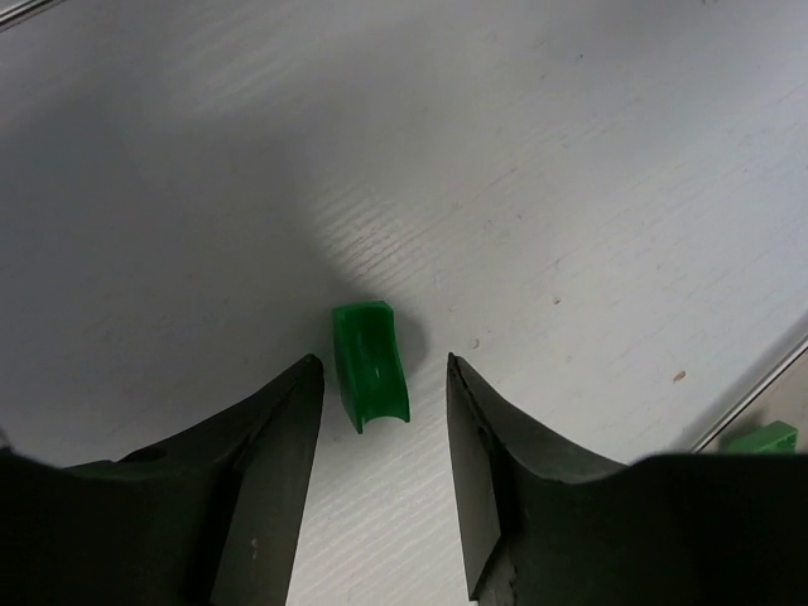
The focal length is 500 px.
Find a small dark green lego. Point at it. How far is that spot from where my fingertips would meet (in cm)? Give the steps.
Where the fingertips would meet: at (383, 365), depth ≈ 14.9 cm
Small dark green lego: at (369, 364), depth ≈ 14.2 cm
Ahead = object depth - fingertip depth = 14.2 - 14.9 = -0.7 cm
Right of the fingertips ≈ -0.4 cm
Down from the fingertips ≈ -0.1 cm
Straight-line distance = √(ahead² + right² + down²) = √((-0.7)² + (-0.4)² + (-0.1)²) = 0.8 cm
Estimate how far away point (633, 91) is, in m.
0.16
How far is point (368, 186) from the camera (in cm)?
14.1
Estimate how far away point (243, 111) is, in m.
0.12
